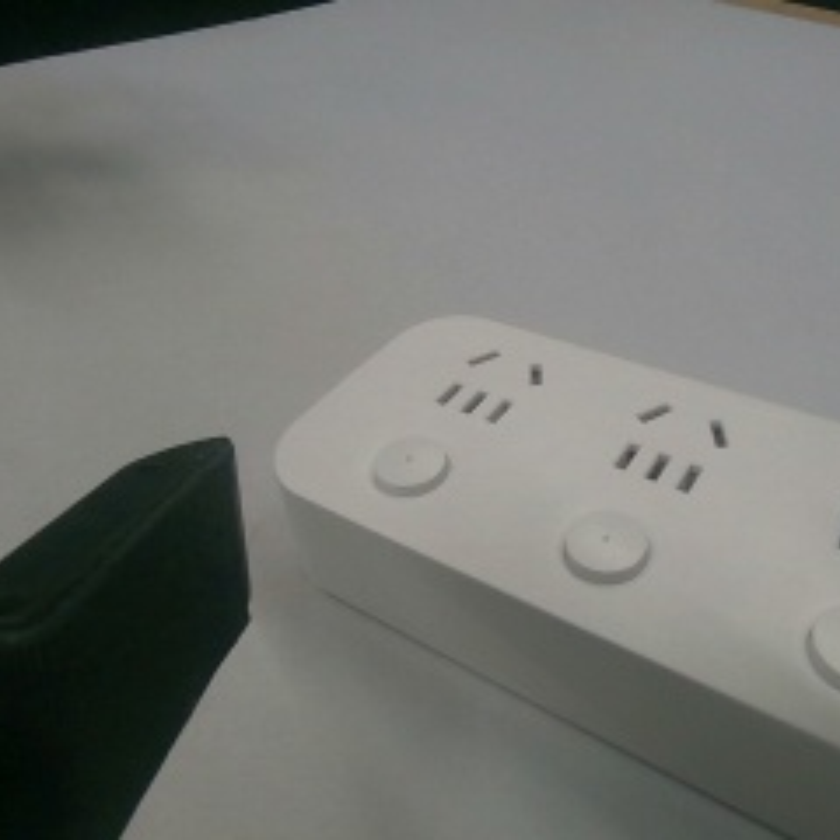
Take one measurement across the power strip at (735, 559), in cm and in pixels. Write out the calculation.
Physical size: about 7.3 cm
Edges: (672, 776), (781, 407)
Size in pixels = sqrt((781 - 672)^2 + (776 - 407)^2) = 385 px
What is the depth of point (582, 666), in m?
0.126
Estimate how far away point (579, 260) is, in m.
0.269
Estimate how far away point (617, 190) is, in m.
0.310
